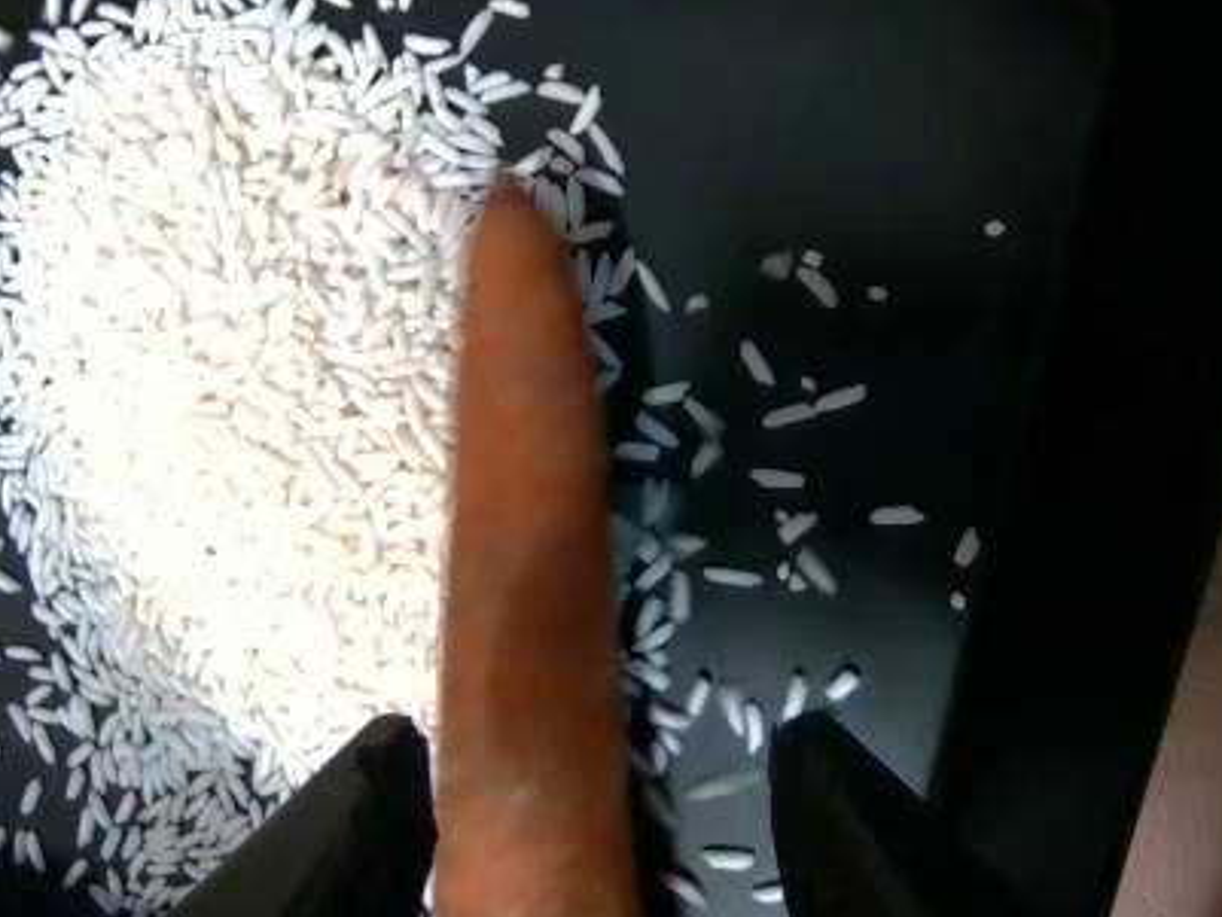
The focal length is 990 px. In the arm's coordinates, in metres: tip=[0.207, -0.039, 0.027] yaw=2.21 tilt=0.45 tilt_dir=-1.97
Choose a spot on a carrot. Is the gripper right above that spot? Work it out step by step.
Carrot: at (531, 507)
Going straight down, the gripper lands at: (632, 683)
Gap right in the image ≈ -0.011 m
Gap up in the image ≈ 0.022 m
Image right, in the arm's axes = (cos(yaw), sin(yaw)) = (cos(2.21), sin(2.21)) = (-0.597, 0.803)
Image up, in the arm's axes = (-sin(yaw), cos(yaw)) = (-0.803, -0.597)
Move = gap right × image right + gap up × image up = -0.011 × (-0.597, 0.803) + 0.022 × (-0.803, -0.597) = (-0.011, -0.022) m
New position = tip + move = (0.207, -0.039) + (-0.011, -0.022) = (0.196, -0.061) m
Distance to move = √((-0.011)² + (-0.022)²) = 0.025 m
Lined up (within 0.02 m)? 0.025 ≥ 0.02, so no
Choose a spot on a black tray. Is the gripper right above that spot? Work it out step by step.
Black tray: at (946, 80)
Going straight down, the gripper lands at: (632, 683)
Gap right in the image ≈ 0.035 m
Gap up in the image ≈ 0.072 m
Image right, in the arm's axes = (cos(yaw), sin(yaw)) = (cos(2.21), sin(2.21)) = (-0.597, 0.803)
Image up, in the arm's axes = (-sin(yaw), cos(yaw)) = (-0.803, -0.597)
Move = gap right × image right + gap up × image up = 0.035 × (-0.597, 0.803) + 0.072 × (-0.803, -0.597) = (-0.079, -0.015) m
New position = tip + move = (0.207, -0.039) + (-0.079, -0.015) = (0.128, -0.054) m
Distance to move = √((-0.079)² + (-0.015)²) = 0.080 m
Lined up (within 0.02 m)? 0.080 ≥ 0.02, so no
